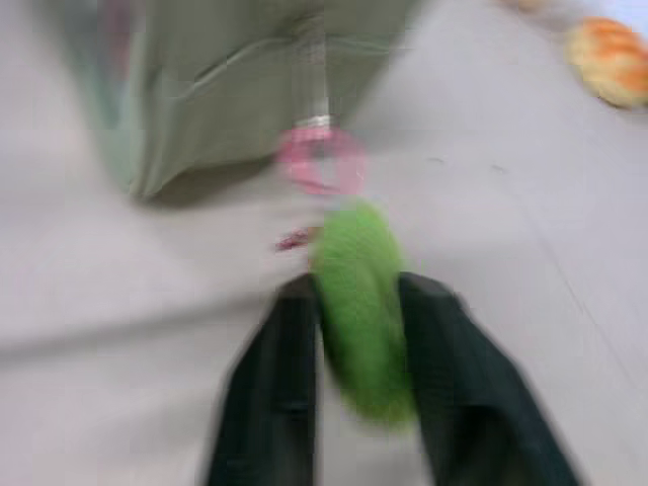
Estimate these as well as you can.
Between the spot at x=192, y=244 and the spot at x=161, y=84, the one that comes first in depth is the spot at x=161, y=84.
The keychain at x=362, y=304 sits 8.6cm from the camera.
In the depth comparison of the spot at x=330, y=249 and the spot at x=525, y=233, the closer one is the spot at x=330, y=249.
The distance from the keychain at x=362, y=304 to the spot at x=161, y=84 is 8.3cm.
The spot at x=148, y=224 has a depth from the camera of 16.2cm.
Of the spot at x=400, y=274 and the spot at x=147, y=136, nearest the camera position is the spot at x=400, y=274.
